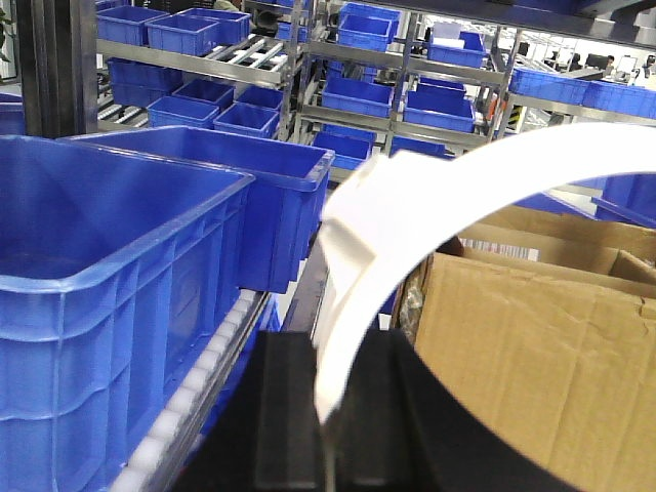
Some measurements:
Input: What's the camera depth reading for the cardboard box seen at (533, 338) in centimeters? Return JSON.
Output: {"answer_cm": 35.9}
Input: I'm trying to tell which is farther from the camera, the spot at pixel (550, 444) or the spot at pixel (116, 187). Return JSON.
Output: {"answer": "spot at pixel (116, 187)"}
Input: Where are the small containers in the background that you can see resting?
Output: The small blue containers are on the metal shelves.
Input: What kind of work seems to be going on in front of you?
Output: Handling items in a warehouse
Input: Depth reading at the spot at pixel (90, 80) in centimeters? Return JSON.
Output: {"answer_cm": 85.0}
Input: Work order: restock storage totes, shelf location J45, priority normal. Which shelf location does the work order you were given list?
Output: Shelf location J45
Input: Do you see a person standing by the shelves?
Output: No, there is no person in view by the shelves.
